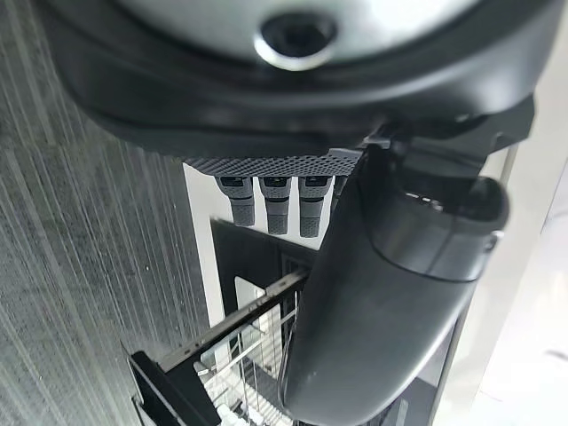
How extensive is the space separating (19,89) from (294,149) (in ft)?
2.24

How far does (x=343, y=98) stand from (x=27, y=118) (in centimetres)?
69.8

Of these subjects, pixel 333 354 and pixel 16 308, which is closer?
pixel 333 354

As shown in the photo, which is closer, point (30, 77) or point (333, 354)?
point (333, 354)

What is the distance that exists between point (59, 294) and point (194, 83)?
0.79 meters

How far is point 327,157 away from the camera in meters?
0.10

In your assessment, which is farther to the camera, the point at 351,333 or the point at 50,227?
the point at 50,227

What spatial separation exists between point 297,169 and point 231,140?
5.0 centimetres

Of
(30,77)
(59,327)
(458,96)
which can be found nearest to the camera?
(458,96)

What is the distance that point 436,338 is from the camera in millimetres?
61

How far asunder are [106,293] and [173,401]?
1.760 ft

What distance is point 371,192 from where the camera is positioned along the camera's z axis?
56 millimetres

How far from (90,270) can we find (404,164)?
0.80 meters

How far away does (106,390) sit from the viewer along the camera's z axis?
76.0 cm

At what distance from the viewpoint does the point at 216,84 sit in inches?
2.01

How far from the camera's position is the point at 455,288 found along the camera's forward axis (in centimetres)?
5.4

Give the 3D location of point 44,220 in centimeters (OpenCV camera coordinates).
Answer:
(-52.3, -0.9, 55.3)

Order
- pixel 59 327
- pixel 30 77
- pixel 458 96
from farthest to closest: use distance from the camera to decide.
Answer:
1. pixel 59 327
2. pixel 30 77
3. pixel 458 96

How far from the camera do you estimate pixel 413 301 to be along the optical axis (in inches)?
2.21

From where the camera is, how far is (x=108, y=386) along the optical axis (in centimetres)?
76.1

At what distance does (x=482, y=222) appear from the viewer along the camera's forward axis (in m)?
0.05

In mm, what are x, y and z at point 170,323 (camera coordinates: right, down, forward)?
(-408, 319, 868)

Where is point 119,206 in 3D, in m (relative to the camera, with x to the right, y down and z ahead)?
(-0.436, -0.045, 0.660)
